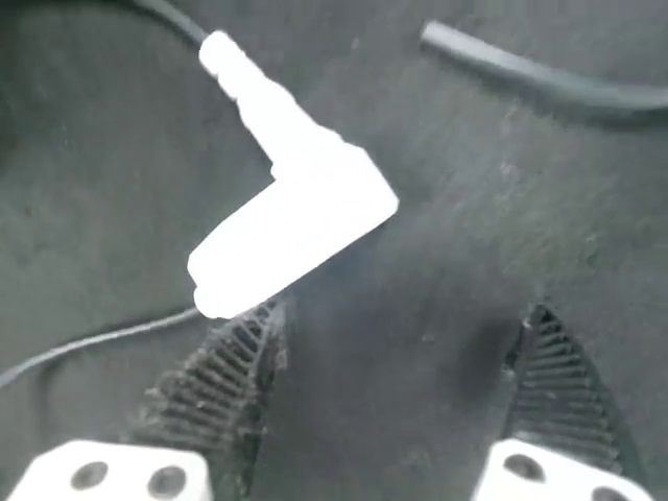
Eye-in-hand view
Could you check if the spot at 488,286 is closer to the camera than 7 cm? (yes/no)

No.

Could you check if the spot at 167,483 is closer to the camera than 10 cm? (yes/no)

Yes.

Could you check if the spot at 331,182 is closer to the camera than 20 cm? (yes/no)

Yes.

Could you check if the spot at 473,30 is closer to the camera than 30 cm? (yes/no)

Yes.

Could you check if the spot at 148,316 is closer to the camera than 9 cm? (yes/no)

No.

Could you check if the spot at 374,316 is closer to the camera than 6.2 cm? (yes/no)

No.

